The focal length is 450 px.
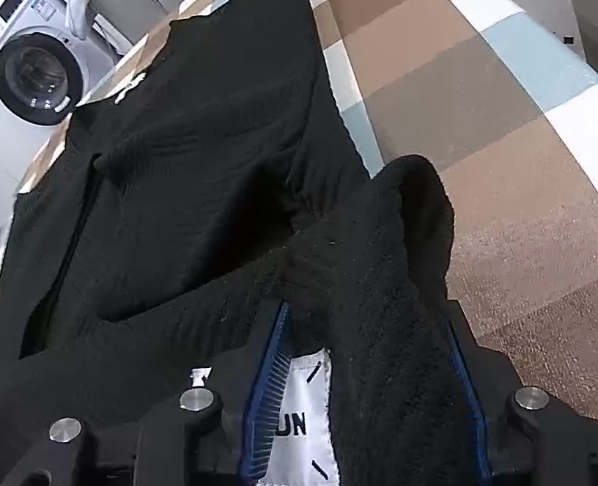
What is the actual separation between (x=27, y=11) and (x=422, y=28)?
223.5 centimetres

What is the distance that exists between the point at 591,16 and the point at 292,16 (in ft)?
0.772

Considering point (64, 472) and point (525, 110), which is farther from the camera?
point (525, 110)

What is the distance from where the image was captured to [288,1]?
1.071 feet

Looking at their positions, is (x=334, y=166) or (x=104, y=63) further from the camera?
(x=104, y=63)

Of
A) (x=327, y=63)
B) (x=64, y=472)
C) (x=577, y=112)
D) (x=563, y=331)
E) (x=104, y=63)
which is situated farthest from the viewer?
(x=104, y=63)

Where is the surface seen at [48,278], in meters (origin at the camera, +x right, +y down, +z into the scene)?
(-0.229, 0.036, 0.360)

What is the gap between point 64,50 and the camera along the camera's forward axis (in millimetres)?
1794

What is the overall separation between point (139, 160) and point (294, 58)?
13.7cm

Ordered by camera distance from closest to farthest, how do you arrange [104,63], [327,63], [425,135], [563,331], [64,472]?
[64,472]
[563,331]
[425,135]
[327,63]
[104,63]

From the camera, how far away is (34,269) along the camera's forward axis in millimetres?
396

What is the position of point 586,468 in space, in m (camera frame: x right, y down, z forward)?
(0.046, 0.040, 0.057)

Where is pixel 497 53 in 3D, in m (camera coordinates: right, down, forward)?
(0.091, -0.087, 0.178)

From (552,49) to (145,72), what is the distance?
1.557 feet

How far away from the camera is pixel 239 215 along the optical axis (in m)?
0.223

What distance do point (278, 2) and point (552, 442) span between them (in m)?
0.361

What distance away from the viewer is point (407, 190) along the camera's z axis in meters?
0.144

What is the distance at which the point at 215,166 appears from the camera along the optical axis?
0.259 m

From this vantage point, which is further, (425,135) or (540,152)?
(425,135)

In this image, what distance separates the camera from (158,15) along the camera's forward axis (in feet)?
5.401

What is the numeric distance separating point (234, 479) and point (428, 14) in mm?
246

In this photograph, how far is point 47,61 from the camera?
6.221 ft

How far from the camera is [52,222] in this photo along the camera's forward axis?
1.376 feet
